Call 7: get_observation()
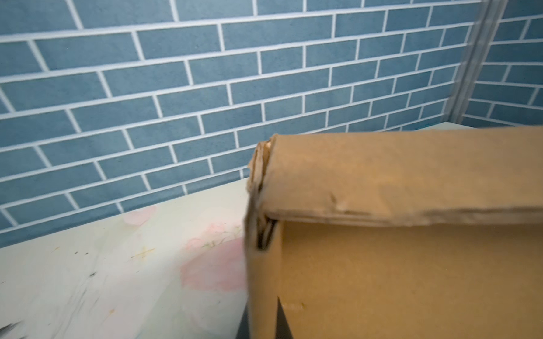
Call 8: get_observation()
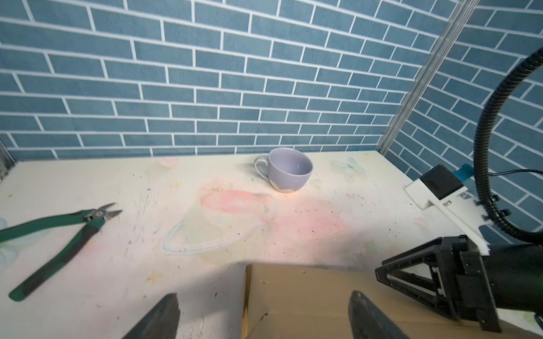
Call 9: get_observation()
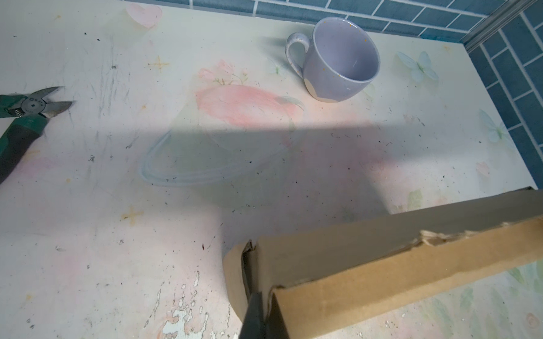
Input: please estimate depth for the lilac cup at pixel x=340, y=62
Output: about 38.3 centimeters
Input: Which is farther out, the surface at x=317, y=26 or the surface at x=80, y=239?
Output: the surface at x=317, y=26
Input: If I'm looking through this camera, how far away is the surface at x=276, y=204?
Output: about 29.4 centimeters
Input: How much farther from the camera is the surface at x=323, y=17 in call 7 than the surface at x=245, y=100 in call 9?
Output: 6.3 centimeters
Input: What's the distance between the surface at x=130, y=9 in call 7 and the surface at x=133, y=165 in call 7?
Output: about 22.3 centimeters
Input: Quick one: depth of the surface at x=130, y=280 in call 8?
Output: about 30.7 centimeters
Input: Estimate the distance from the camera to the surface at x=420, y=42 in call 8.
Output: about 70.6 centimeters
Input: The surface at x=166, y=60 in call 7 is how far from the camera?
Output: about 32.4 centimeters
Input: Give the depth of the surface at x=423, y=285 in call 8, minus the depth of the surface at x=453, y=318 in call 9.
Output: -8.5 centimeters
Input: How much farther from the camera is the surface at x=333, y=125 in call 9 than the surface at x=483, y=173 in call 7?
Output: 30.4 centimeters
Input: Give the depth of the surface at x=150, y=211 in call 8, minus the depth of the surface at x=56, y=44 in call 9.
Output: 12.6 centimeters
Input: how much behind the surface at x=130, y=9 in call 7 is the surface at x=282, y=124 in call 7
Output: about 16.9 centimeters
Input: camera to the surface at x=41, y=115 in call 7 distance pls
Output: about 28.7 centimeters
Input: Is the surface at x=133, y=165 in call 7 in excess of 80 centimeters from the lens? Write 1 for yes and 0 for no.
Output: 0
